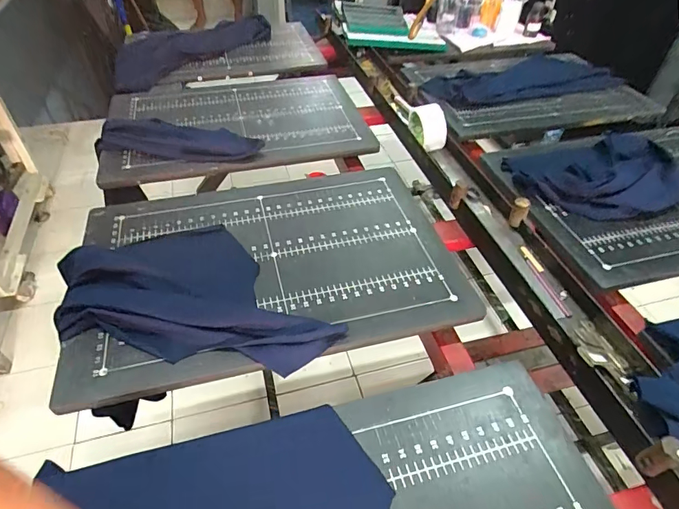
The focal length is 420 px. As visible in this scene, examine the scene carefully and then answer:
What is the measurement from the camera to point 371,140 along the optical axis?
96.0 cm

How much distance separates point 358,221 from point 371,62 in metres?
0.791

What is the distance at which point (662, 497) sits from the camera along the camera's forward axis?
0.479 metres

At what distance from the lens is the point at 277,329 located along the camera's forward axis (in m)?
0.584

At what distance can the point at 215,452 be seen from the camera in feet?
1.611

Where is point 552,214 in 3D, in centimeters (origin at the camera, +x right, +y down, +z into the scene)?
(40.9, -7.6, 82.3)

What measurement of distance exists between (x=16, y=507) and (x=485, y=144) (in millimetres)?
1064

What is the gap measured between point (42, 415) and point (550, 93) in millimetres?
2040

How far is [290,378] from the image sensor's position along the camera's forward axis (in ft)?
4.948

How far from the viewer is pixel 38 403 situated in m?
1.580

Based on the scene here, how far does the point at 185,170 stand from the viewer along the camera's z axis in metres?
0.898

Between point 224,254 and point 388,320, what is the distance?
302 mm

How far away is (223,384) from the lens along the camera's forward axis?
4.731 feet

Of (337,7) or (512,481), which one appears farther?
(337,7)

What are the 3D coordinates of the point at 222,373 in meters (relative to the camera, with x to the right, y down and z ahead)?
(-0.156, 0.158, 0.561)

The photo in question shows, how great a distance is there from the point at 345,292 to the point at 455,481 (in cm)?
29.5

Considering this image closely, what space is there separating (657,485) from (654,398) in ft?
0.308

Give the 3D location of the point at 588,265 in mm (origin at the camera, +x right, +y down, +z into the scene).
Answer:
(419, 19, 723)

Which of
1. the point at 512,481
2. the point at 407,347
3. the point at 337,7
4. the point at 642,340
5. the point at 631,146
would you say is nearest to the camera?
the point at 512,481

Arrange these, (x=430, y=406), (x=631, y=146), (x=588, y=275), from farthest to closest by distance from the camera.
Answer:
1. (x=631, y=146)
2. (x=588, y=275)
3. (x=430, y=406)

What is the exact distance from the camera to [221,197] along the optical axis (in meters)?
0.833

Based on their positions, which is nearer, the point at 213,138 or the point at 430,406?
the point at 430,406
